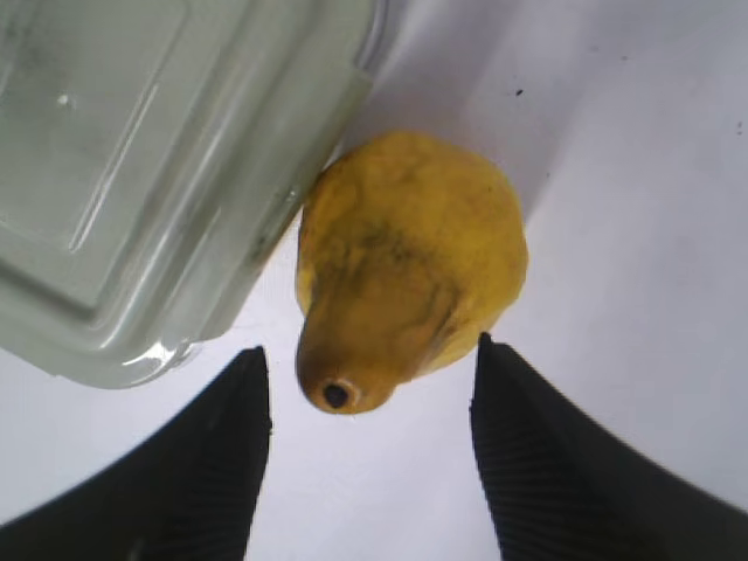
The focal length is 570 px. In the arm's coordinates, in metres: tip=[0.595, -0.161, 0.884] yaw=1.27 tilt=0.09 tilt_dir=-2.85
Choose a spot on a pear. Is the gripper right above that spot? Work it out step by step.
Pear: pixel (409, 275)
Going straight down, the gripper lands at: (371, 374)
Gap right in the picture ≈ 0.008 m
Gap up in the picture ≈ 0.014 m
Picture right, in the arm's axes = (cos(yaw), sin(yaw)) = (cos(1.27), sin(1.27)) = (0.296, 0.955)
Picture up, in the arm's axes = (-sin(yaw), cos(yaw)) = (-0.955, 0.296)
Move = gap right × picture right + gap up × picture up = 0.008 × (0.296, 0.955) + 0.014 × (-0.955, 0.296) = (-0.011, 0.012) m
New position = tip + move = (0.595, -0.161) + (-0.011, 0.012) = (0.584, -0.149) m
Distance to move = √((-0.011)² + 0.012²) = 0.016 m
Lined up (within 0.02 m)? 0.016 < 0.02, so yes
